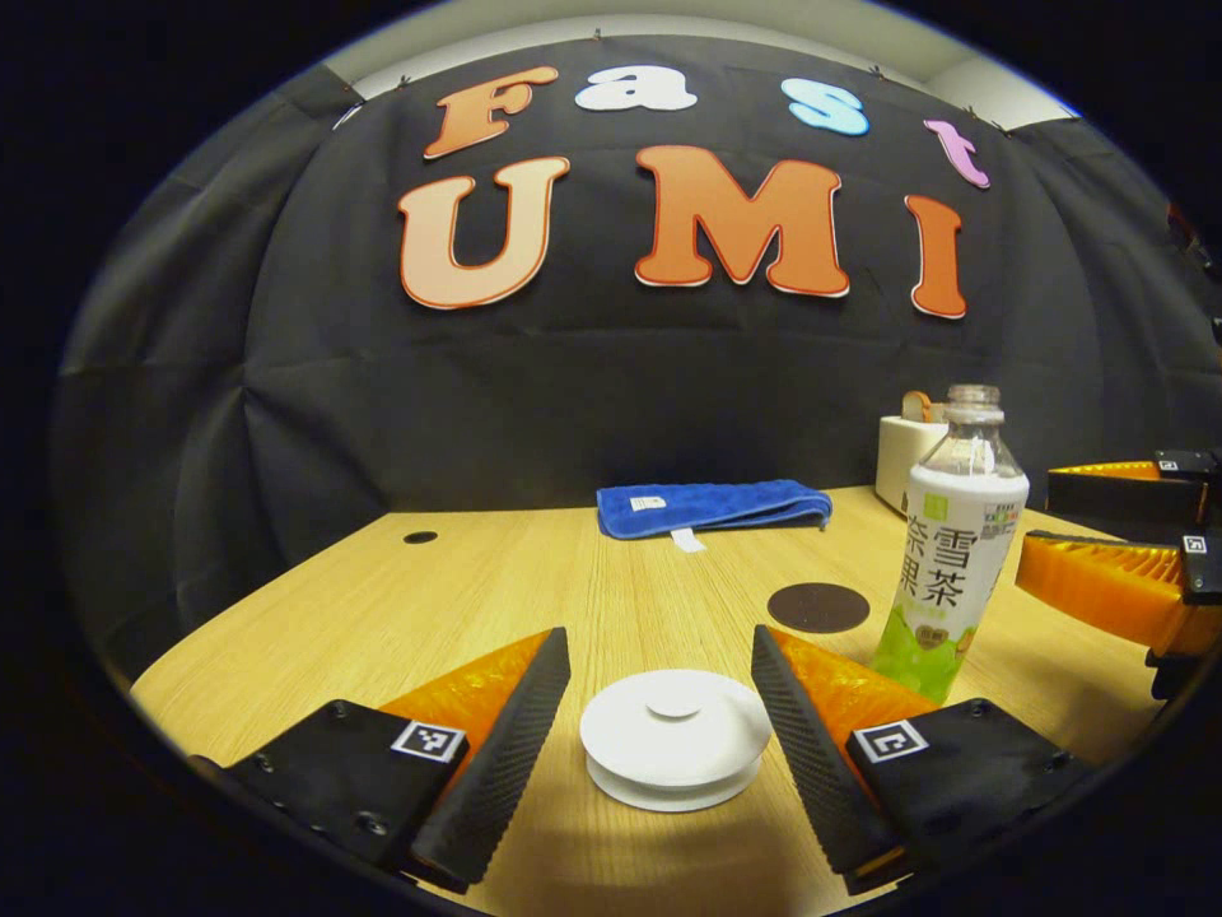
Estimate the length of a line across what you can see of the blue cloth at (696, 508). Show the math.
Actual size ≈ 35.8 cm
Edge pixels: (599, 514), (830, 500)
Apparent size = √((830 - 599)² + (514 - 500)²) = 231 px
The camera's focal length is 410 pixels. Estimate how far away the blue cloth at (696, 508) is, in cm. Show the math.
Depth = focal length · actual size / apparent size = 410 · 35.8 / 231 = 63.5 cm
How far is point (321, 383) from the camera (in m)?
0.54
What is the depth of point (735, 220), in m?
0.54
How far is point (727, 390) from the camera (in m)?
0.65
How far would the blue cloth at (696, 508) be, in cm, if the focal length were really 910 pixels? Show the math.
Depth = focal length · actual size / apparent size = 910 · 35.8 / 231 = 141.0 cm
